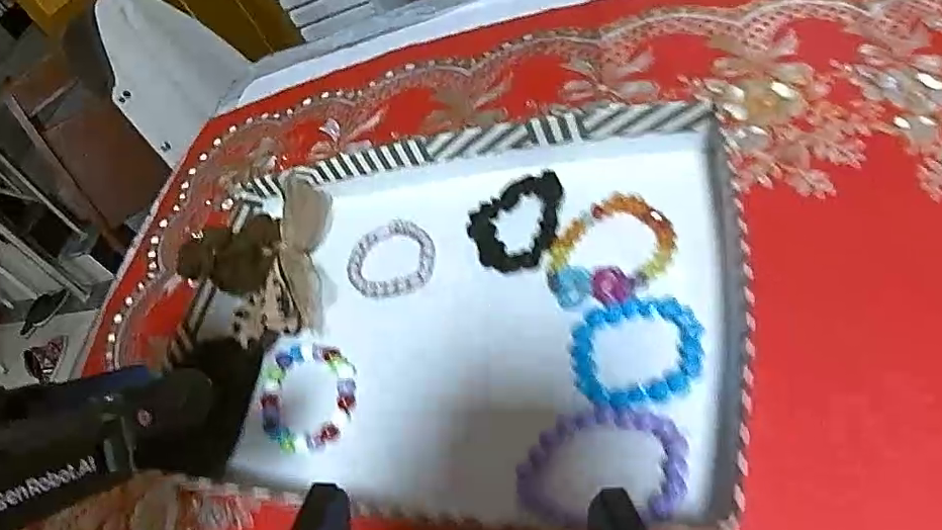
- How wide is the black scrunchie at [543, 186] from the gripper's point of view?
(A) 0.051 m
(B) 0.028 m
- A
